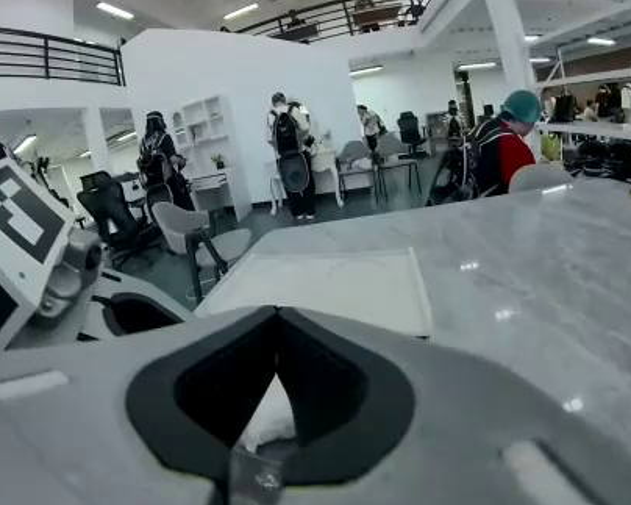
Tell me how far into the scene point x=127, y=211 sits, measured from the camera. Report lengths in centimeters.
~195.5cm.
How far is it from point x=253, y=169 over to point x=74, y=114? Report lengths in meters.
~3.275m.
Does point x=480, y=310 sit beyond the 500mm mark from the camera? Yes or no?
No.
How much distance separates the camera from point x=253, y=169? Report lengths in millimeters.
~3320mm.
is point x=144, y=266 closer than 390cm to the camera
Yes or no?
Yes.
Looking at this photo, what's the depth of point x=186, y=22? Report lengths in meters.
~3.858m.
